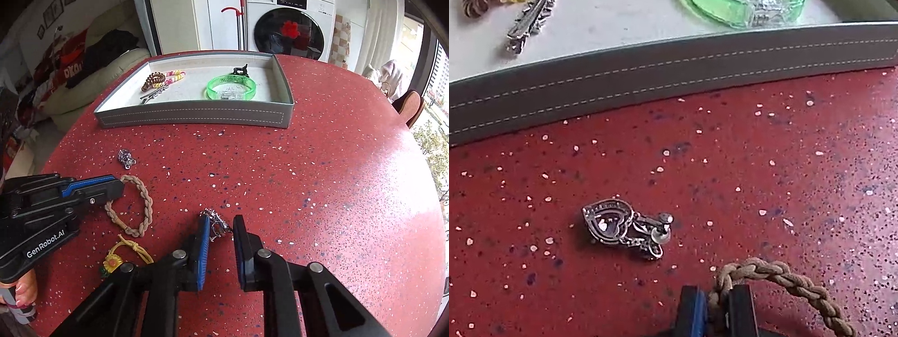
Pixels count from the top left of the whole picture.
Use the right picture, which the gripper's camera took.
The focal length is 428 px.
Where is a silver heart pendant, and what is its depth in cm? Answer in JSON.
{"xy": [623, 229], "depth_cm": 15.1}
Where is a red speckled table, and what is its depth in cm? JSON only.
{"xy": [852, 165], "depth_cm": 19.4}
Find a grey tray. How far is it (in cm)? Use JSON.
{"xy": [644, 75], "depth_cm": 18.0}
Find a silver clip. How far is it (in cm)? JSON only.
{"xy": [530, 26], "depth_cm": 20.3}
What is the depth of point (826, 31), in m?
0.20
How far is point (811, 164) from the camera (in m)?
0.19
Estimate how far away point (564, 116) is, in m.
0.18
